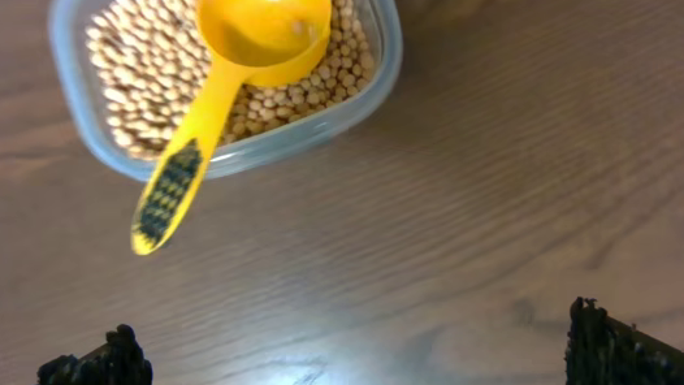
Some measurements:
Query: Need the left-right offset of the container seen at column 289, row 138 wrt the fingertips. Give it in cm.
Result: Left 2.7 centimetres
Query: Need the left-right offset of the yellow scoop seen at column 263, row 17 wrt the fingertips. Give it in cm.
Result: Left 4.3 centimetres
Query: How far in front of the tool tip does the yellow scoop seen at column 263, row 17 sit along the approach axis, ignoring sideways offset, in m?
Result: 0.168 metres
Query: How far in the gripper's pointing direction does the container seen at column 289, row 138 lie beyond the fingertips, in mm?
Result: 122 millimetres
